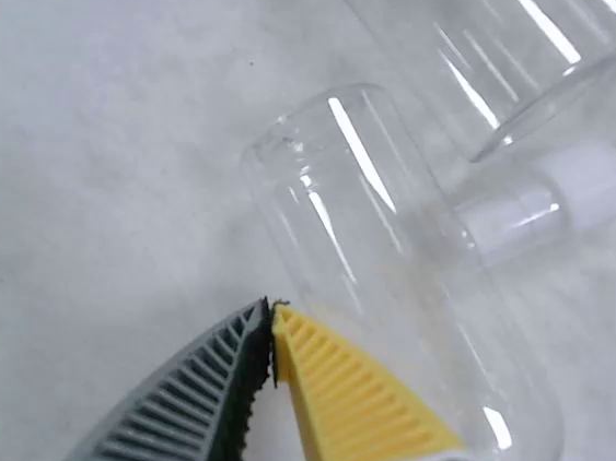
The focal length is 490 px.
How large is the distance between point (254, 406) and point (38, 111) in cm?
11.5

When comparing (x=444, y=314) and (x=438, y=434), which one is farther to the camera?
(x=444, y=314)

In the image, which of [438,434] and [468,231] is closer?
[438,434]

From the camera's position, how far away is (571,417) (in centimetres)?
12.6

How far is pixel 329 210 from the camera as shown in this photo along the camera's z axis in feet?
0.461

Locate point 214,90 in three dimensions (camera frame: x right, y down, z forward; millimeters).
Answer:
(-29, -43, 152)

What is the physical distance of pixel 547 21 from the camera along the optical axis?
0.142 m

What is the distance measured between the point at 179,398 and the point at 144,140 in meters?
0.088

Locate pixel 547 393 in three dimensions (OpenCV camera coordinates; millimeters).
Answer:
(61, 42, 127)

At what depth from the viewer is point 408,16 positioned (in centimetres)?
14.8

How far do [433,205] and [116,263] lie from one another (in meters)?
0.095

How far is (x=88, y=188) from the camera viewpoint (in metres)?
0.153

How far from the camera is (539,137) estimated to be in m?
0.137

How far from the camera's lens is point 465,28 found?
0.145m

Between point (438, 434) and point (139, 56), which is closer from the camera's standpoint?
point (438, 434)

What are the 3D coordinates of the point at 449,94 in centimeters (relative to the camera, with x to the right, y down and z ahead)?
(4.0, -3.9, 14.3)

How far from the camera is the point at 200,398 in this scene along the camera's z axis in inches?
3.65

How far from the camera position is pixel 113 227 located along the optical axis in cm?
15.0

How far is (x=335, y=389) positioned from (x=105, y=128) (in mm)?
109

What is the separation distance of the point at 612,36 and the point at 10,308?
19.2 cm

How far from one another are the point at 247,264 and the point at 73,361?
0.193 feet
